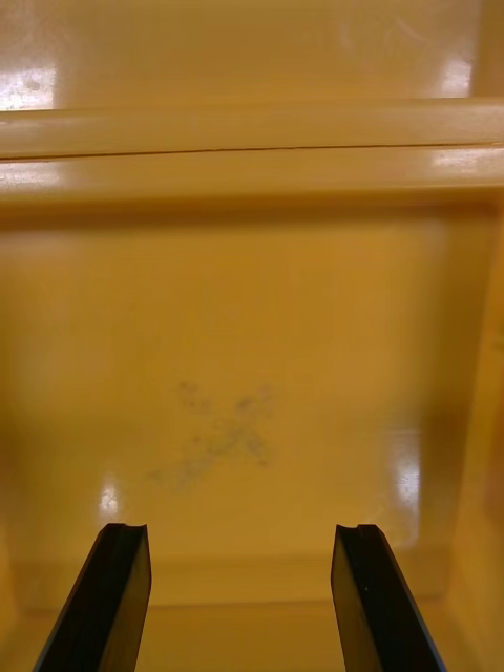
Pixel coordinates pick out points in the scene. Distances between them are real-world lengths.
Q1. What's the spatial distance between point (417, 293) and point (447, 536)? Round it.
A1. 0.17 m.

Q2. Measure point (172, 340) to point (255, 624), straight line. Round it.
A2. 0.21 m.

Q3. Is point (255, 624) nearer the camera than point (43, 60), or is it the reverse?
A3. Point (43, 60).

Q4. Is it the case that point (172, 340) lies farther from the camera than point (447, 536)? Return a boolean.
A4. False

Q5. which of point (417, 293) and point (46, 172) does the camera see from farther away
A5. Point (417, 293).

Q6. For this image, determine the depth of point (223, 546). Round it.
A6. 0.28 m.

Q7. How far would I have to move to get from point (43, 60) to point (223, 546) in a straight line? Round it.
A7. 0.30 m.

